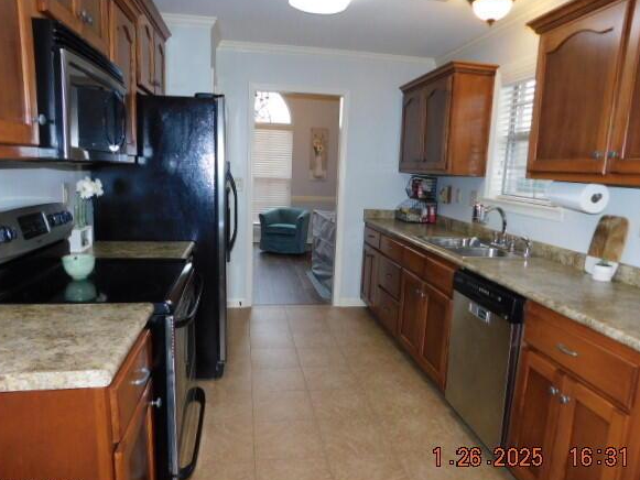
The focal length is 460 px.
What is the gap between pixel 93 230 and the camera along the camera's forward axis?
8.93 ft

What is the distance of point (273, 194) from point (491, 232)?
17.0ft

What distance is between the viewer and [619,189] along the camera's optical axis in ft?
7.39

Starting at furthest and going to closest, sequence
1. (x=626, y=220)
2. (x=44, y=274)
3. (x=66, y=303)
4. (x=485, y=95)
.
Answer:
(x=485, y=95) > (x=626, y=220) > (x=44, y=274) > (x=66, y=303)

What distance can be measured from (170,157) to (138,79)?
45cm

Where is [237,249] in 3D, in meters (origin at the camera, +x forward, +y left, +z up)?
(4.38, 0.78, -0.09)

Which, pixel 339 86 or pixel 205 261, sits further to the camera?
pixel 339 86

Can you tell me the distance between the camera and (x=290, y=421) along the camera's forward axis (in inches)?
98.9

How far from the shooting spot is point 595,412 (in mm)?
1556

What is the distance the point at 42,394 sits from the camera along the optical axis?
3.33ft

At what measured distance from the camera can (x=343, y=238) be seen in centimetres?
454

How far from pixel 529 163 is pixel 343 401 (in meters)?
1.69

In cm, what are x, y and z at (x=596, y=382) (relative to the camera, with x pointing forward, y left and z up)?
(156, -94, -48)

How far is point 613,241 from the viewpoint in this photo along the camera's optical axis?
224cm

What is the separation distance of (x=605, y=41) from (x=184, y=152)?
7.11 feet

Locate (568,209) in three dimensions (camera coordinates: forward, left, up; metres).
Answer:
(2.59, -1.39, 0.17)

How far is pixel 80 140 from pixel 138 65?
1259mm

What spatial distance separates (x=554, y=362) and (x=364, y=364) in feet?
5.40

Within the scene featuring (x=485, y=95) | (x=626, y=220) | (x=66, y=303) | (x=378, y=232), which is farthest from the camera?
(x=378, y=232)

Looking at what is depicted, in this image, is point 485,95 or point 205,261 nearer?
point 205,261

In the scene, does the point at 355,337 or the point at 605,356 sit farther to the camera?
the point at 355,337

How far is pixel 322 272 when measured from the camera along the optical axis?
19.0ft

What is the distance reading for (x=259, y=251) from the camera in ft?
24.1
